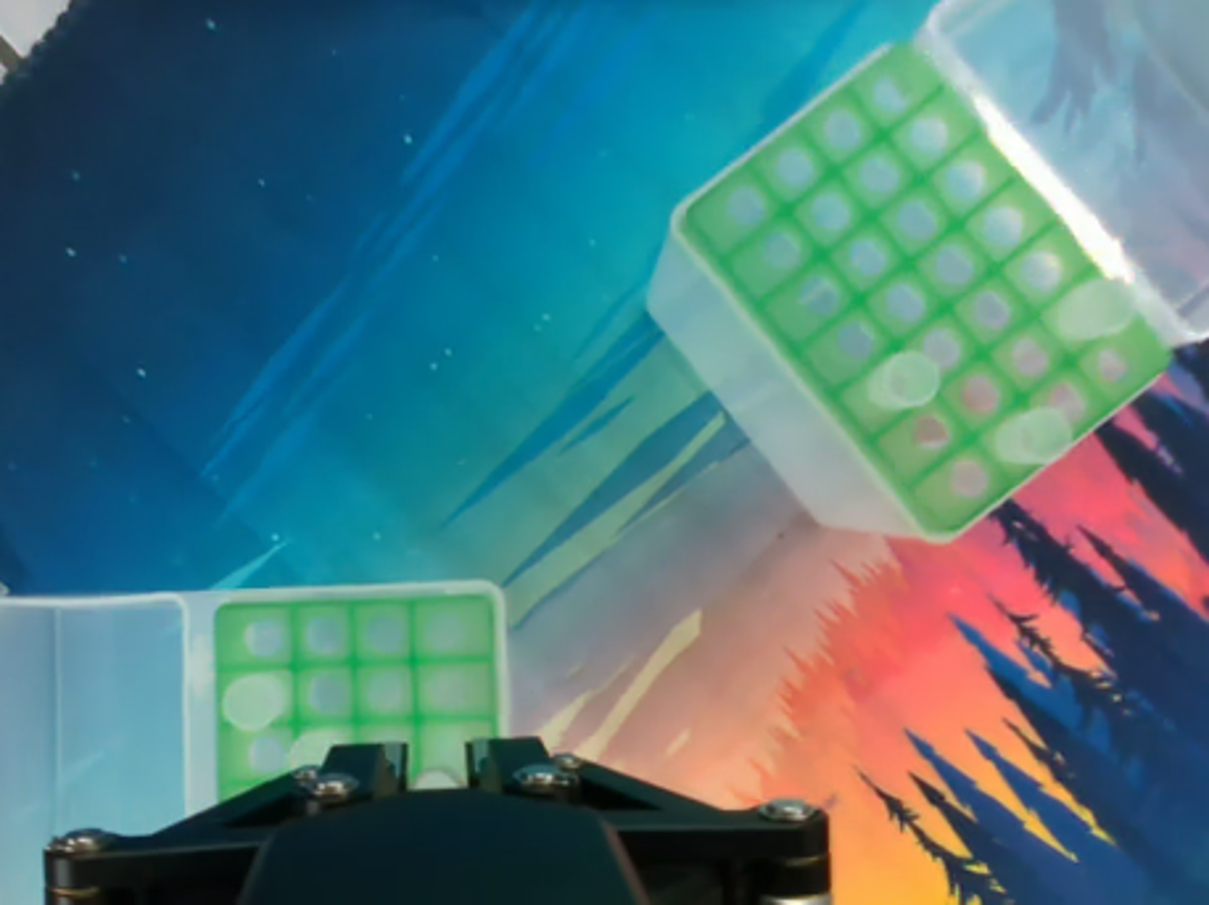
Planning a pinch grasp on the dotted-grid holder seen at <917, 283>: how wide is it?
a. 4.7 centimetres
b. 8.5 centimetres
b
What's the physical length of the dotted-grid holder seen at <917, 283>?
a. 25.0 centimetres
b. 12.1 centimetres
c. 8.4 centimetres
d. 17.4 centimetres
b
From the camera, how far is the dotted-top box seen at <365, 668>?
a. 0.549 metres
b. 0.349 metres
b
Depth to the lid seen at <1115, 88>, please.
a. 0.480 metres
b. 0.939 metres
a
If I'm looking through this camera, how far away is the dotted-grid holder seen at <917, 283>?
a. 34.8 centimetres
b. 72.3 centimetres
a
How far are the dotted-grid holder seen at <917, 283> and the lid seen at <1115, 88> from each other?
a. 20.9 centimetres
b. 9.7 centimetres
a
